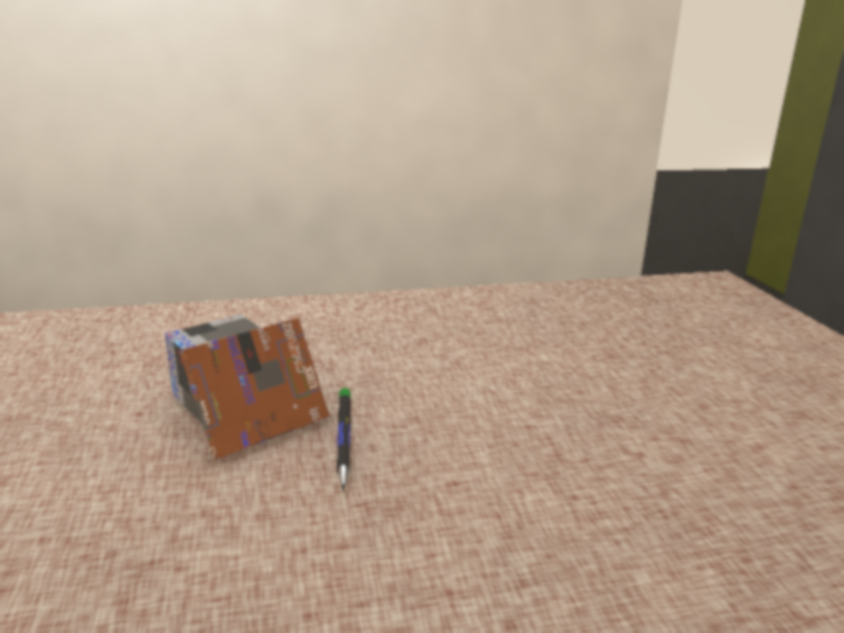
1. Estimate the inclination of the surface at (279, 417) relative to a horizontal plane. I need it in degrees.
60°
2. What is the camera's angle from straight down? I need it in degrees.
67°
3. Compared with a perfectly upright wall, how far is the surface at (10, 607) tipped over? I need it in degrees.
90°
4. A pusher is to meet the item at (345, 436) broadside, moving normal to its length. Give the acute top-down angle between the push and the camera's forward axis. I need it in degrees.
85°
